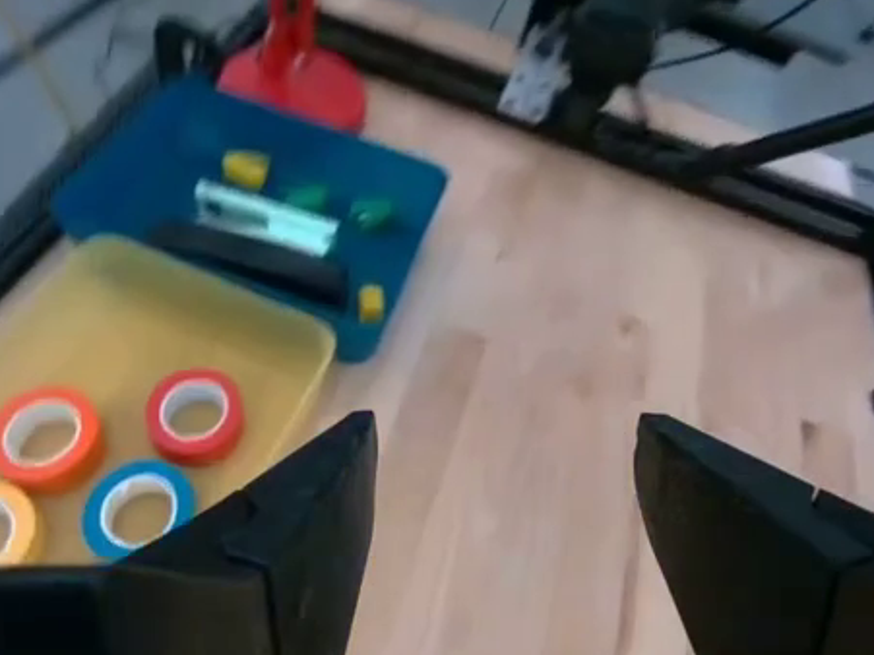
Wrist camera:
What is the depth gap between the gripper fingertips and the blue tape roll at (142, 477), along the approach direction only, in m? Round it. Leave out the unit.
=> 0.23
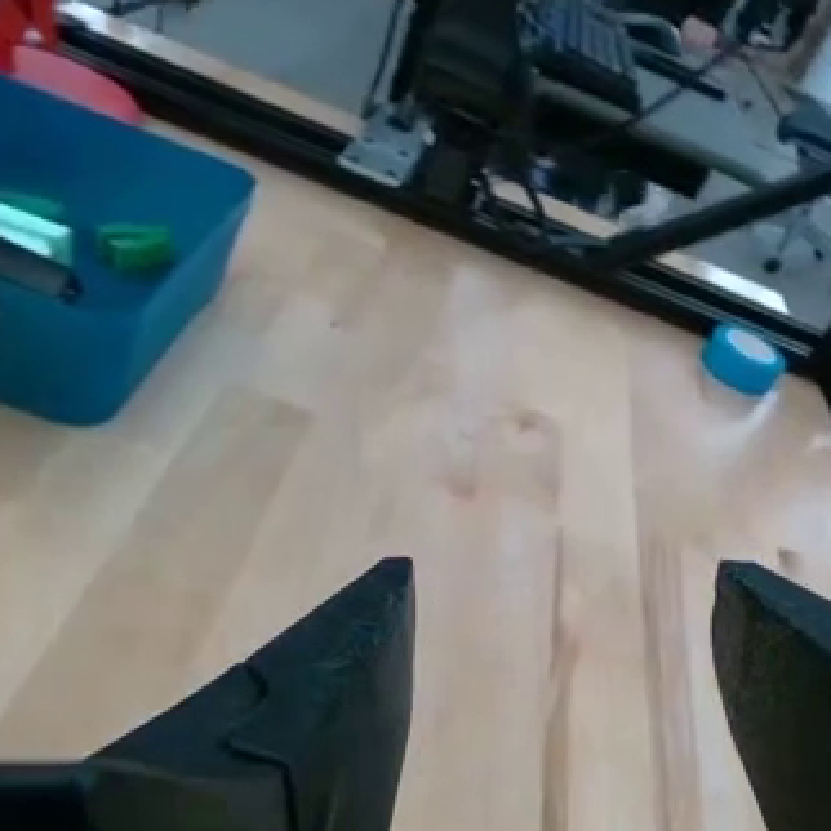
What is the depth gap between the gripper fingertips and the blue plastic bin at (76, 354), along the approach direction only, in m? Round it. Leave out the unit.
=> 0.24
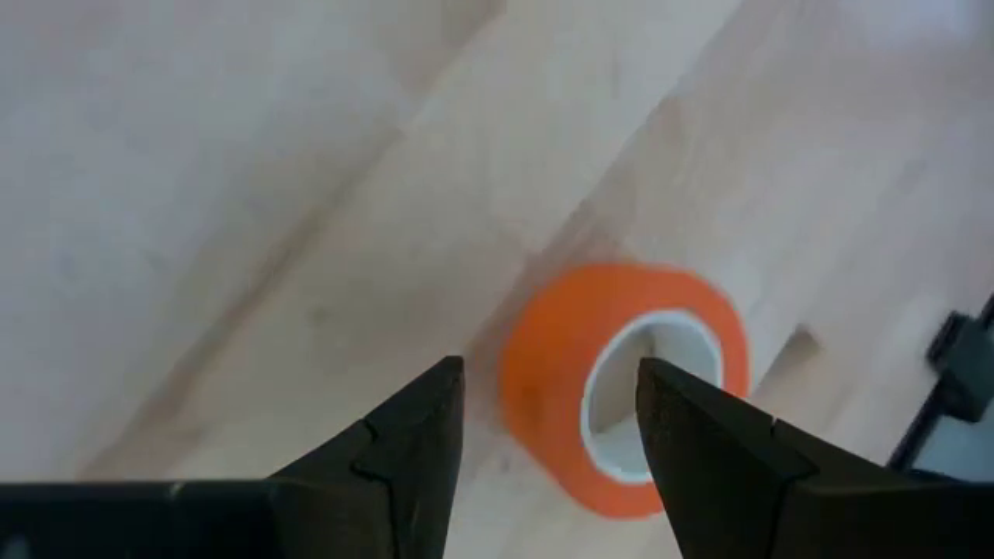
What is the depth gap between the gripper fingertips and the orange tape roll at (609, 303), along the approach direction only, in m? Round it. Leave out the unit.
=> 0.01
